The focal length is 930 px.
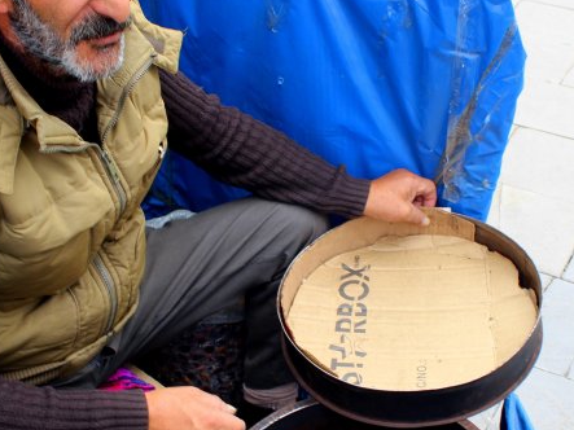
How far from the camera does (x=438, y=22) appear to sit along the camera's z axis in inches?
86.5

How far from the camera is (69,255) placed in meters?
1.93

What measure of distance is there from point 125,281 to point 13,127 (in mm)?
528

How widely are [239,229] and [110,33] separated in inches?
28.5

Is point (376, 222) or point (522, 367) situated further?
point (376, 222)

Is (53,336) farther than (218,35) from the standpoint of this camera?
No

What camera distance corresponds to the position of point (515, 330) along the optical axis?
2.14 metres

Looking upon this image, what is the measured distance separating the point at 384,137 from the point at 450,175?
0.65 ft

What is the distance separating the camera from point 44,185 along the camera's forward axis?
186cm

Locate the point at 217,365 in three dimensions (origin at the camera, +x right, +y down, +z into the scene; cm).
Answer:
(-20, 43, 262)

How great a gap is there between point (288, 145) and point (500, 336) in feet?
2.40

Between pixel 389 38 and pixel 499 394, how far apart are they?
0.88 m

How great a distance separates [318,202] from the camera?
7.96ft

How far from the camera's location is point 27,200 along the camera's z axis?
71.6 inches

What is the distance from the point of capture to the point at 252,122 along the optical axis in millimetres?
2424

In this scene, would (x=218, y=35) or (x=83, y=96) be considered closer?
(x=83, y=96)

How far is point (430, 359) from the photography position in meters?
2.14

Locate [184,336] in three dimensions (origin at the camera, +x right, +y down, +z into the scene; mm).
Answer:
(-281, 333, 2554)

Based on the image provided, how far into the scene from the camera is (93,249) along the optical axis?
2.04 meters

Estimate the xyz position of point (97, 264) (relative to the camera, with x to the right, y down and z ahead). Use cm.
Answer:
(-43, 11, 213)

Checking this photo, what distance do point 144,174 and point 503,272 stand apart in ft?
2.98
